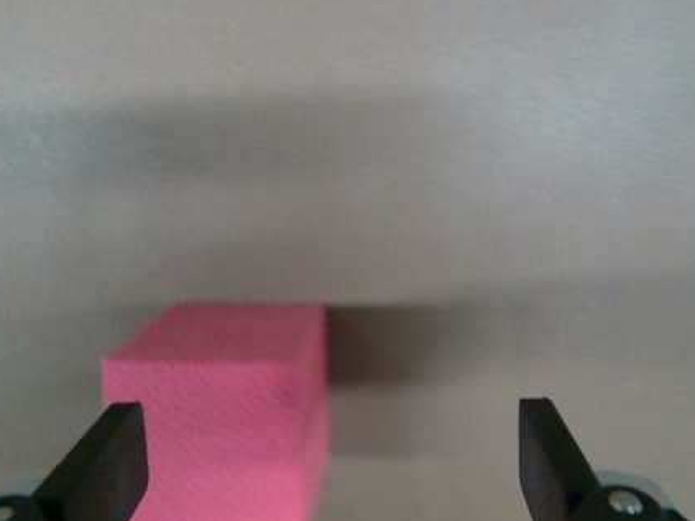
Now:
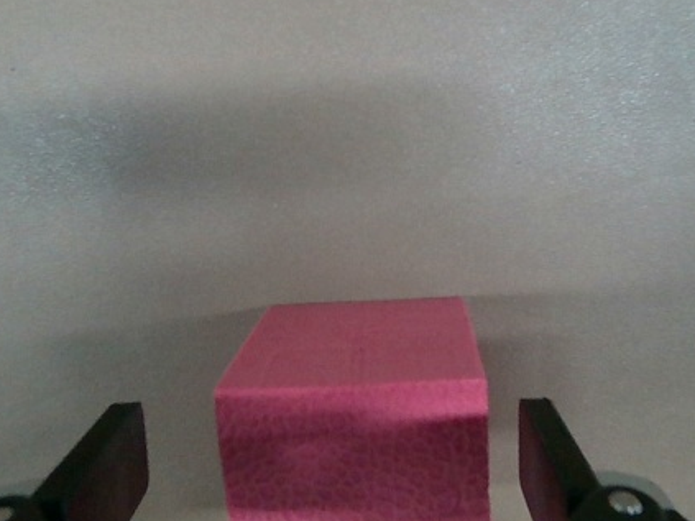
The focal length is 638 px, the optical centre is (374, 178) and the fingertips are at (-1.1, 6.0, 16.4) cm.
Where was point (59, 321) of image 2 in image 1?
[23, 301]
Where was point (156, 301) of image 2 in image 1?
[124, 287]
